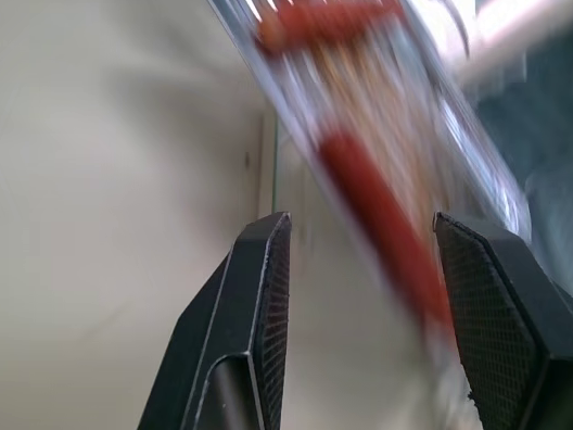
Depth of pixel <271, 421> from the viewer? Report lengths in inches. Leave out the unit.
2.9
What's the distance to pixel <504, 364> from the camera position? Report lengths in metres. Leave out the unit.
0.066
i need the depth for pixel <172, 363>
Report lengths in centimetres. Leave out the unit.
6.2
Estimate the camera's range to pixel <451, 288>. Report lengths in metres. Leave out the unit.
0.092
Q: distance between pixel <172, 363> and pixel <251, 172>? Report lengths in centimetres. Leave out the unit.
20.6
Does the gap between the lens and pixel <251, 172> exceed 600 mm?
no
